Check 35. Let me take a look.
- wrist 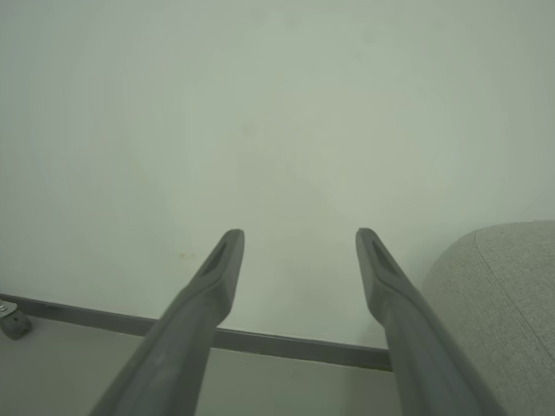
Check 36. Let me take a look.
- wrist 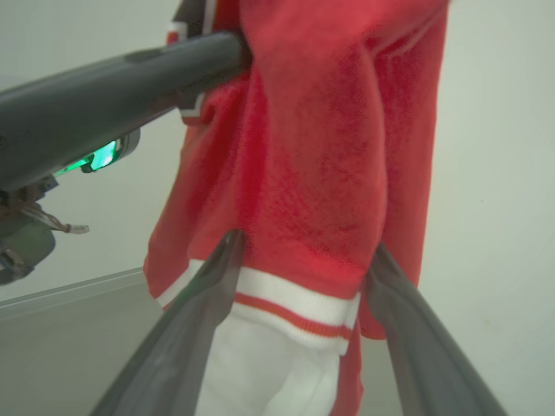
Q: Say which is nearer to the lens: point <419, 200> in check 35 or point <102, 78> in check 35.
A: Point <419, 200> in check 35
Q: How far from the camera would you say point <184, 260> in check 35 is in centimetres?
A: 48.6 cm
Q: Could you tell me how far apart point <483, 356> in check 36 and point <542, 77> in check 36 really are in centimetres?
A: 49.4 cm
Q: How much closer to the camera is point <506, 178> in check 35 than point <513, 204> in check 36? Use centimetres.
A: 11.7 cm
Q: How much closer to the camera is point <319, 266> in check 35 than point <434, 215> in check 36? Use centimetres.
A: 13.7 cm
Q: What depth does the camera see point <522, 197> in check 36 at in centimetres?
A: 40.4 cm
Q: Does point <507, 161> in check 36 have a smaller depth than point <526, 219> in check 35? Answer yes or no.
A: No
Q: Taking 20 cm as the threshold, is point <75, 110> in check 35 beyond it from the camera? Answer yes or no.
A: Yes
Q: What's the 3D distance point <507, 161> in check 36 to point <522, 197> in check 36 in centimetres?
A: 6.3 cm
